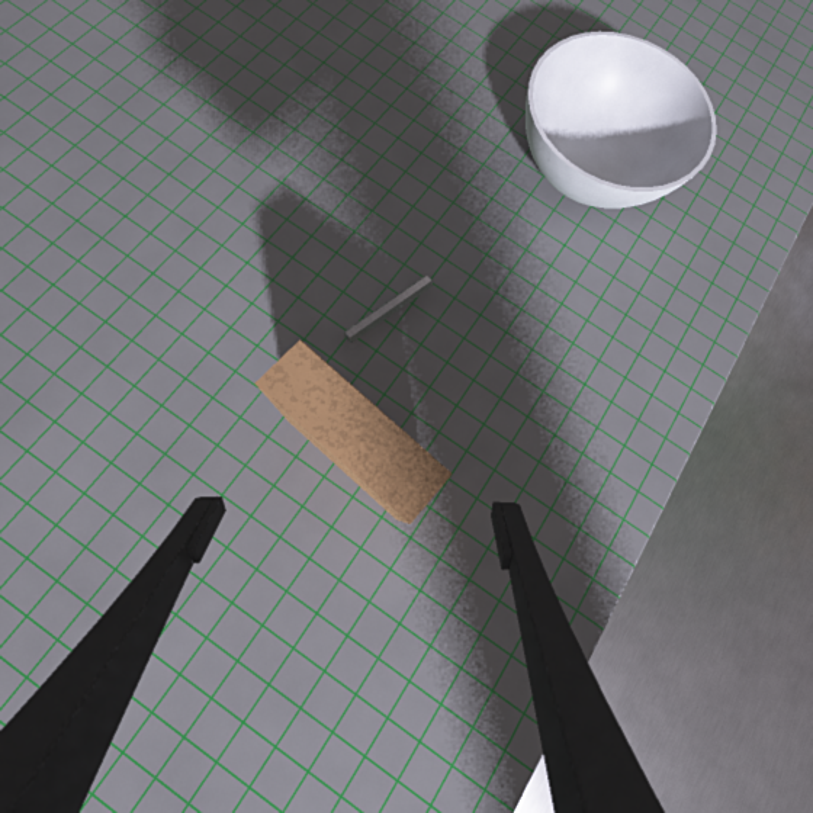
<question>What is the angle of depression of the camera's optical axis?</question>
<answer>76 deg.</answer>
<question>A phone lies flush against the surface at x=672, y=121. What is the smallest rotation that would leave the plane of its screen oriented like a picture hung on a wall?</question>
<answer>27 deg.</answer>
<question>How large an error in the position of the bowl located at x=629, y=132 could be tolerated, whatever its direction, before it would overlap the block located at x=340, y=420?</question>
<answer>20cm.</answer>
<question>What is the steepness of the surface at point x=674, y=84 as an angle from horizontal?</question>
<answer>76 deg.</answer>
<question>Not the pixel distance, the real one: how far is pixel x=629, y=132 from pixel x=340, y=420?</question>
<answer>33cm.</answer>
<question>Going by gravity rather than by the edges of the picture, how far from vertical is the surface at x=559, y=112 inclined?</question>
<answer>47 deg.</answer>
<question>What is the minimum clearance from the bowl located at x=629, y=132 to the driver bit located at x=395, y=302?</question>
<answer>11cm.</answer>
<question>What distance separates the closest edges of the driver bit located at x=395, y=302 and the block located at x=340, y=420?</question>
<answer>4cm.</answer>
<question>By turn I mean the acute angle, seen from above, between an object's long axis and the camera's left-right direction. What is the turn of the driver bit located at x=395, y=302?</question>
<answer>39 deg.</answer>
